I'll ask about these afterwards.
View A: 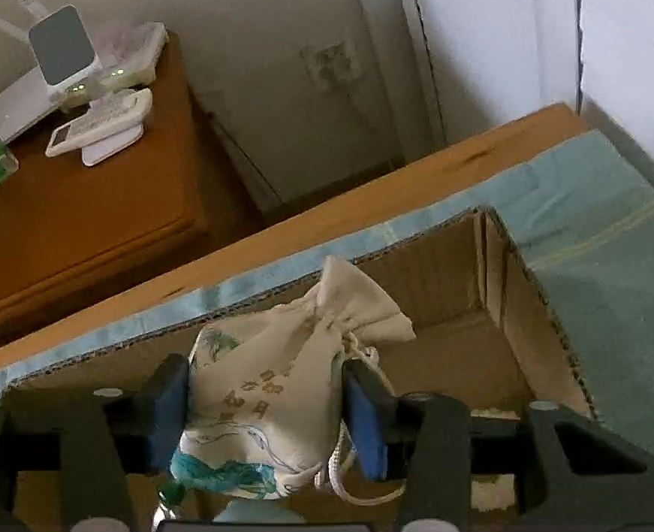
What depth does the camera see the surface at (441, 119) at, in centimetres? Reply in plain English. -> As far as I can tell, the surface at (441, 119) is 85.7 centimeters from the camera.
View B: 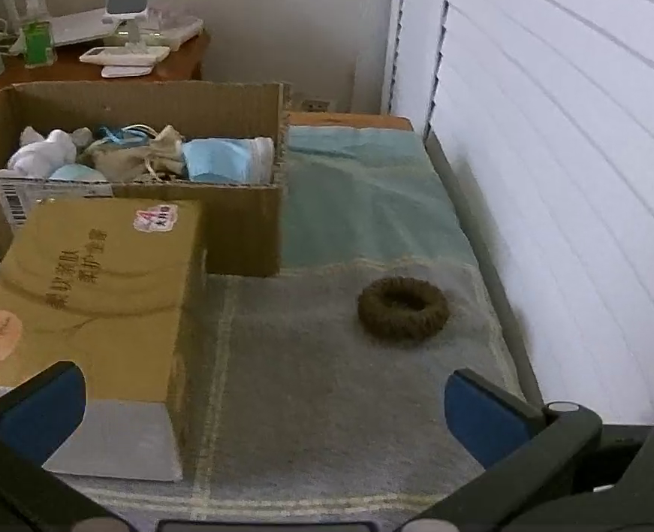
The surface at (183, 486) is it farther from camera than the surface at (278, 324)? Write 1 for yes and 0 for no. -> 0
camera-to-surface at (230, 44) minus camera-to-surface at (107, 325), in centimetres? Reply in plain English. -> Depth-wise, the surface at (230, 44) exceeds the surface at (107, 325) by 75.1 centimeters.
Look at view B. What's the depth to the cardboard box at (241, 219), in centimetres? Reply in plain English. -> The camera is separated from the cardboard box at (241, 219) by 29.4 centimeters.
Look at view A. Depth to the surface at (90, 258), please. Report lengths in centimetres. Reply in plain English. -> The z-distance from the camera to the surface at (90, 258) is 45.6 centimeters.
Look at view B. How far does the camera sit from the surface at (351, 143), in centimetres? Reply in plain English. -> The z-distance from the camera to the surface at (351, 143) is 45.3 centimeters.
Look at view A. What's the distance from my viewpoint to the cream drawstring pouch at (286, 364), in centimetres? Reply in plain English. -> The camera sees the cream drawstring pouch at (286, 364) at a depth of 14.0 centimeters.
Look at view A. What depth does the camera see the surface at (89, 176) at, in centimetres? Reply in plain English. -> The surface at (89, 176) sits 53.0 centimeters from the camera.
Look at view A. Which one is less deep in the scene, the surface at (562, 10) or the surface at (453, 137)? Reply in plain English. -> Of the surface at (453, 137) and the surface at (562, 10), the one nearer the lens is the surface at (562, 10).
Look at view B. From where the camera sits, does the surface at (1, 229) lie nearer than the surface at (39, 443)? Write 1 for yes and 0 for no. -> 0
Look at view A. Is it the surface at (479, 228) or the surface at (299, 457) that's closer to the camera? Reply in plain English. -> Of the surface at (479, 228) and the surface at (299, 457), the shallower in depth is the surface at (299, 457).
